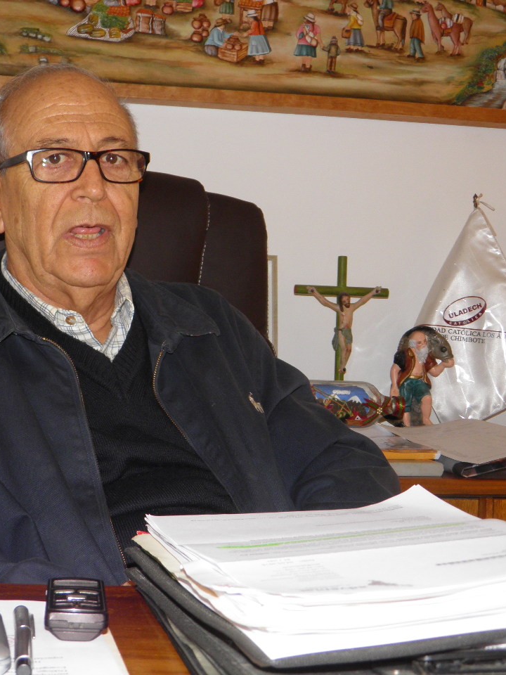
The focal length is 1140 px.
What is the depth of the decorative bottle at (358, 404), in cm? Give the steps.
Opposite edges: (316, 399), (405, 403)
Physical size ≈ 14.5 cm
Size in the image = sqrt((405 - 316)^2 + (403 - 399)^2) = 89 px
Depth = focal length * physical size / size in the image = 1140 * 14.5 / 89 = 185.7 cm
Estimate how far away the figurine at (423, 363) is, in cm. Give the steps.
Opposite edges: (438, 332), (403, 424)
Physical size ≈ 16.4 cm
Size in the image = sqrt((438 - 403)^2 + (424 - 332)^2) = 98 px
Depth = focal length * physical size / size in the image = 1140 * 16.4 / 98 = 190.8 cm
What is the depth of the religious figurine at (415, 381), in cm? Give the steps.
Opposite edges: (437, 331), (402, 423)
Physical size ≈ 16.3 cm
Size in the image = sqrt((437 - 402)^2 + (423 - 331)^2) = 98 px
Depth = focal length * physical size / size in the image = 1140 * 16.3 / 98 = 189.6 cm
